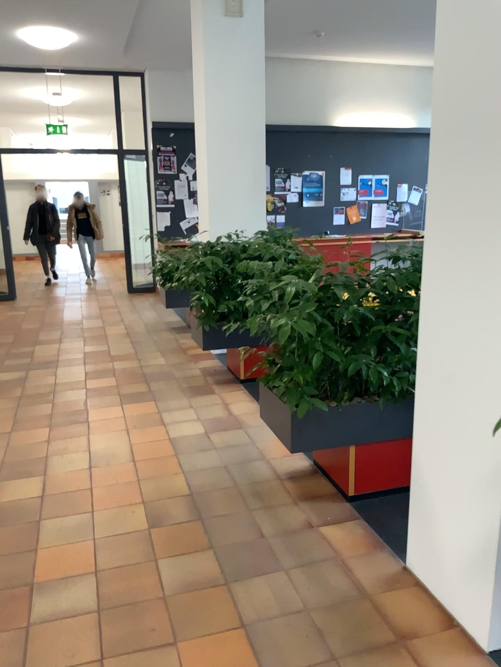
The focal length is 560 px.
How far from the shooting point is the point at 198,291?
462cm

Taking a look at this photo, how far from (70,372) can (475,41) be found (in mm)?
4133

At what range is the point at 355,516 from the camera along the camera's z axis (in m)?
2.71

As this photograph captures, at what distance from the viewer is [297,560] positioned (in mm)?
2371

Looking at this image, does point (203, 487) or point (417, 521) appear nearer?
point (417, 521)

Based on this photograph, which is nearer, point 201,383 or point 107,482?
point 107,482

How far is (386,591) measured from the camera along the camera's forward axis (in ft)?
7.14

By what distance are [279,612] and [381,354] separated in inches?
51.9

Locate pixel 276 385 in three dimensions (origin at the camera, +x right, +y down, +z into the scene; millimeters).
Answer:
(132, 288, 2693)

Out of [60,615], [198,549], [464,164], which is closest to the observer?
[464,164]

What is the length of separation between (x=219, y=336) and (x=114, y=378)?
961mm

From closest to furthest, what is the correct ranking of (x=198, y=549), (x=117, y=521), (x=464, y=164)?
(x=464, y=164) → (x=198, y=549) → (x=117, y=521)

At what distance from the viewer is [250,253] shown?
311 centimetres

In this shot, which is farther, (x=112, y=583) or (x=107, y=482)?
(x=107, y=482)

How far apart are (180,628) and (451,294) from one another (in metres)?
1.53

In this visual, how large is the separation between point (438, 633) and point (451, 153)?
1659 mm

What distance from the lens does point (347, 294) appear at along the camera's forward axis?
8.86ft

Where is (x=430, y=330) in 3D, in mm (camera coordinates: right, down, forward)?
(654, 17, 2010)

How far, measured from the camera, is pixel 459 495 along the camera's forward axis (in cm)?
194

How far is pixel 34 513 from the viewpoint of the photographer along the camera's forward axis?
277cm

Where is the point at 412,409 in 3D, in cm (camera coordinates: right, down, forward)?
(68, 34, 231)

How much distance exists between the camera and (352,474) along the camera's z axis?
2889 mm

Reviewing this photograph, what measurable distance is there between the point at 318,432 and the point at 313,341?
465 millimetres
